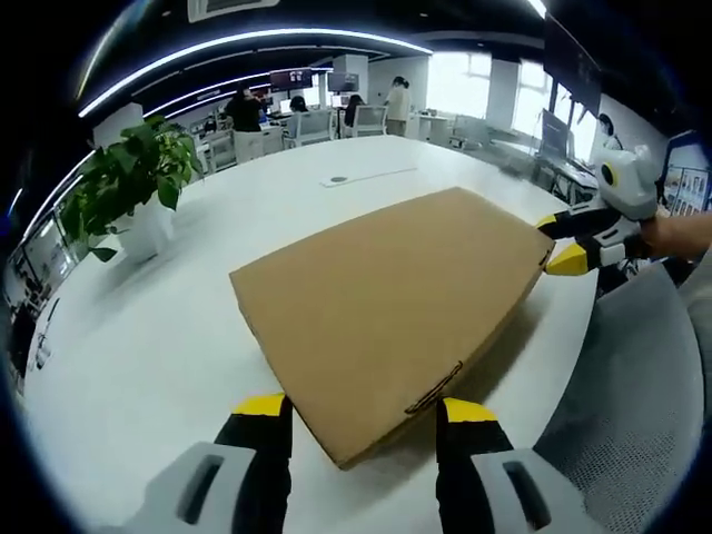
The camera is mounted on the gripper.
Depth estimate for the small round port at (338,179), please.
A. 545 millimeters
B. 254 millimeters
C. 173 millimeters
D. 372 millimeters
A.
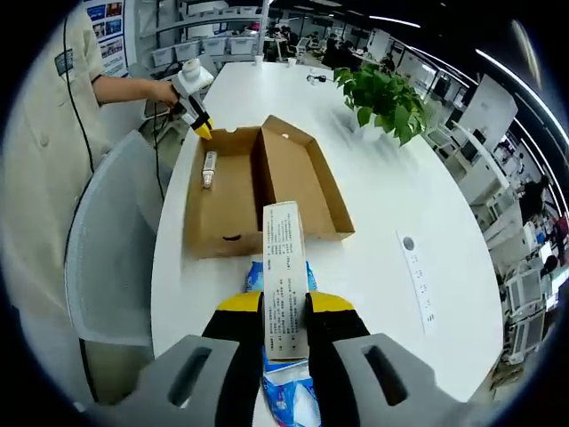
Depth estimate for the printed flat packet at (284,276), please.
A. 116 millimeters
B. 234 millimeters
A.
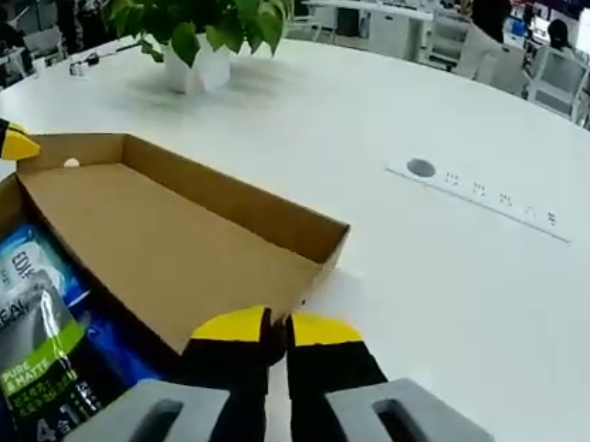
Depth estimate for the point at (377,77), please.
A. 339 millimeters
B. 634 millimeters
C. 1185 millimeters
B.
